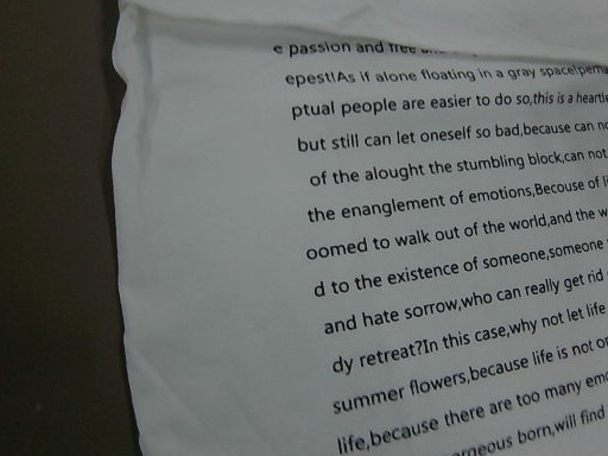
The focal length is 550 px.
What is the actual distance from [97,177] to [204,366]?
116 mm

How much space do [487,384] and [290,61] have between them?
0.24 meters

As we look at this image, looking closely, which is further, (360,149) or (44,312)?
(360,149)

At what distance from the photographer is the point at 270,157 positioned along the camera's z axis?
327mm

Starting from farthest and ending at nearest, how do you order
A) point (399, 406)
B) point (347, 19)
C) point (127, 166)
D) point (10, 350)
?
point (347, 19)
point (399, 406)
point (127, 166)
point (10, 350)

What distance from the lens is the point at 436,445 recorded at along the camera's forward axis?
33.1 cm

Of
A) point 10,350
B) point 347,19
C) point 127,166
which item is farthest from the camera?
point 347,19

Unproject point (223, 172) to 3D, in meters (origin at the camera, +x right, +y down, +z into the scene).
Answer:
(-0.046, -0.032, 0.316)

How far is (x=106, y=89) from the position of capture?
0.30m

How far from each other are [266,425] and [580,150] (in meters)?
0.30

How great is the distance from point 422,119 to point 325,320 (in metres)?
0.15

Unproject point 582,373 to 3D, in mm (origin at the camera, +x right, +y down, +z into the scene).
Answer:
(186, 97, 374)

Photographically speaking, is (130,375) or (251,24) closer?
(130,375)

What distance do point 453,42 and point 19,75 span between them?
0.28m

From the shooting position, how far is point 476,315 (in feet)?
1.17

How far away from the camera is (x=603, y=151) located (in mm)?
418

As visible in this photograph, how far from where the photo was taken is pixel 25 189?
28.0 centimetres

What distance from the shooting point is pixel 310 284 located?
1.058ft

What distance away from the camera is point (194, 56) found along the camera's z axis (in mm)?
321

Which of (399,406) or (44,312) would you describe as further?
(399,406)

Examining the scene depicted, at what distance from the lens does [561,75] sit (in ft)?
1.35

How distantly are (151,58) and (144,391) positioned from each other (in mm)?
182

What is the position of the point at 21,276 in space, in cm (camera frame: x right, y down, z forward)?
(-14.0, 2.4, 27.3)
